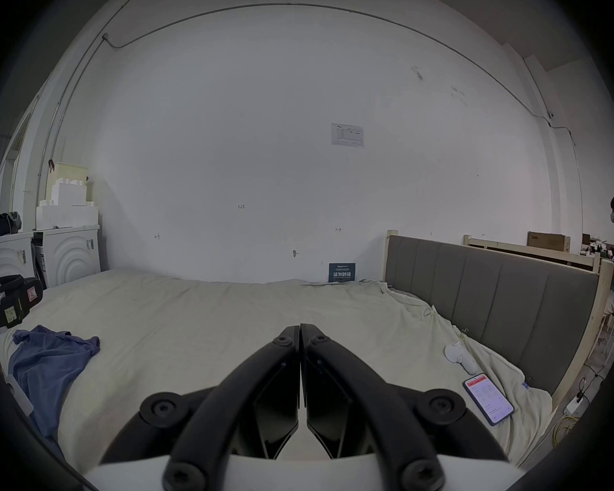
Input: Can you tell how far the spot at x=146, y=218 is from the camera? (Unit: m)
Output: 1.093
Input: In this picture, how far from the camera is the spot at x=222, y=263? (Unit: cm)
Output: 118.1
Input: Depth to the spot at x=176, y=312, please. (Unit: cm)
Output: 64.1
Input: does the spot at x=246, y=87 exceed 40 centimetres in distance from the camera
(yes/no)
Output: yes
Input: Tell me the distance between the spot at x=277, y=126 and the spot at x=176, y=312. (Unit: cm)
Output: 119.0
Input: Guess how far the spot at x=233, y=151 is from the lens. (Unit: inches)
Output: 43.6
